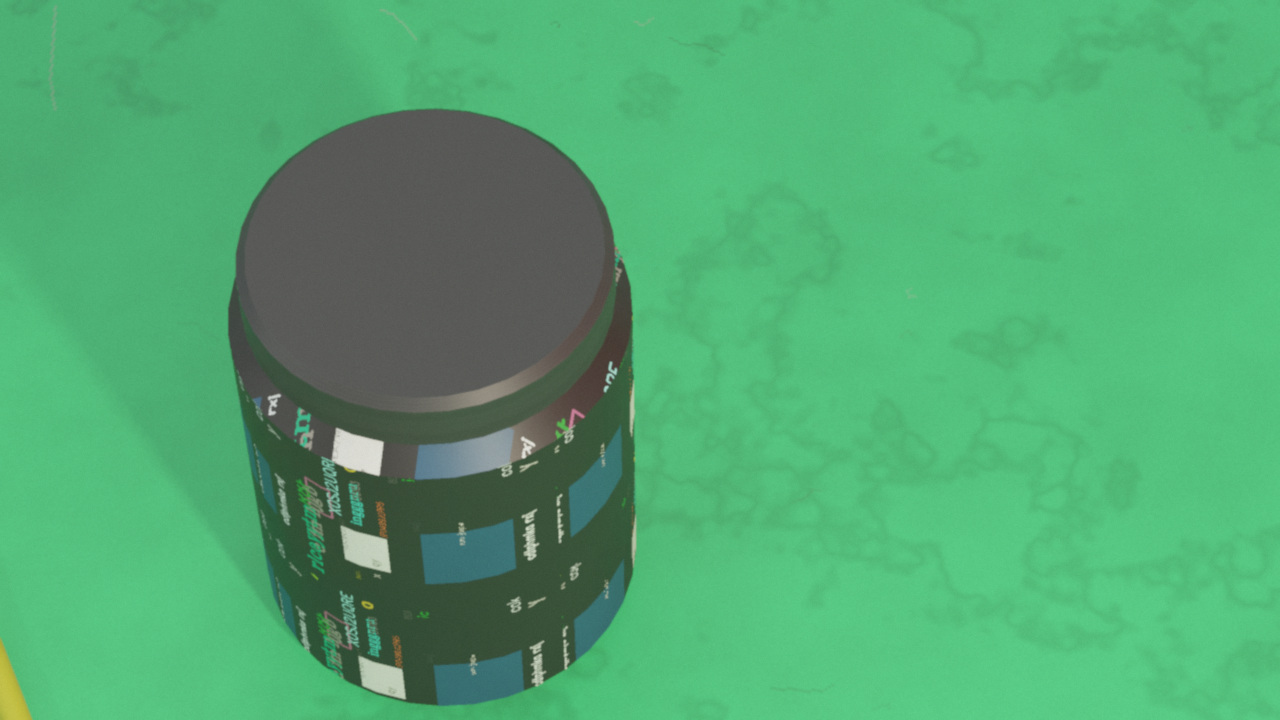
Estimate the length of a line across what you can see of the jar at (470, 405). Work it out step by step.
Real size ~ 7.9 cm
Edge pixels: (241, 411), (633, 402)
Size in pixels = sqrt((633 - 241)**2 + (411 - 402)**2) = 392 px
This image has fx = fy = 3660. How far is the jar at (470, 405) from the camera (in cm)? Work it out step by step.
Distance from the camera = focal length * real size / size in pixels = 3660 * 7.9 / 392 = 73.8 cm
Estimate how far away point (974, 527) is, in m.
0.809
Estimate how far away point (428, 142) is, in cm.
72.8
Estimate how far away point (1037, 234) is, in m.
0.856
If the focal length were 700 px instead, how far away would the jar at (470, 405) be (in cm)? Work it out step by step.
Distance from the camera = focal length * real size / size in pixels = 700 * 7.9 / 392 = 14.1 cm
